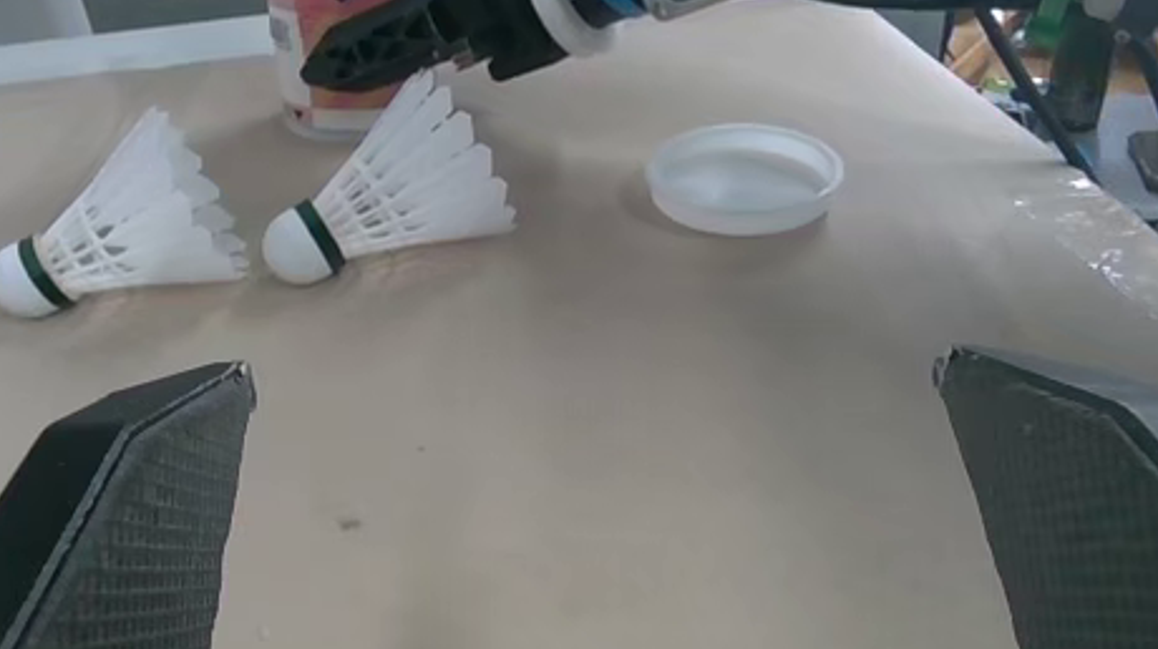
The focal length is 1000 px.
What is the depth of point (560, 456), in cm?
25.2
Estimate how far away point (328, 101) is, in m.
0.43
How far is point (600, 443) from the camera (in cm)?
25.5
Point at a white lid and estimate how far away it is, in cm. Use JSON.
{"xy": [738, 182], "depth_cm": 36.4}
